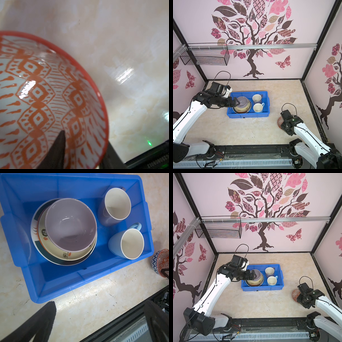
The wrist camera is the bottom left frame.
Which way is the blue bin at (10, 221) from the gripper, left or right? Answer: left
What is the depth gap between the gripper fingertips and the blue bin at (10, 221), along the approach direction only in inches? Round it. Answer: 5
